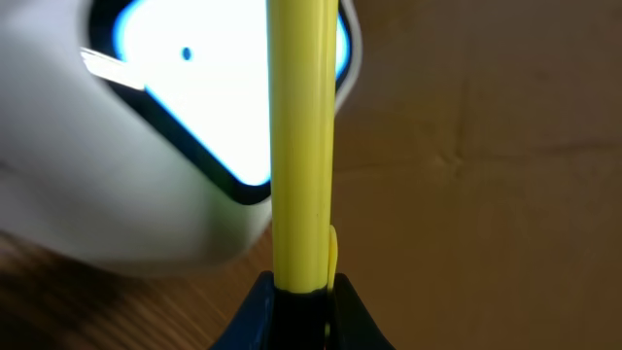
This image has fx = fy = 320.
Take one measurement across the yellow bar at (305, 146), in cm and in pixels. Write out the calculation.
True size ≈ 1.2 cm
Opposite edges: (271, 146), (331, 146)
Size in the image = 331 - 271 = 60 px
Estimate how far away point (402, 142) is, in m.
0.203
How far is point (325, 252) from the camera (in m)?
0.074
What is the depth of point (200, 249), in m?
0.095
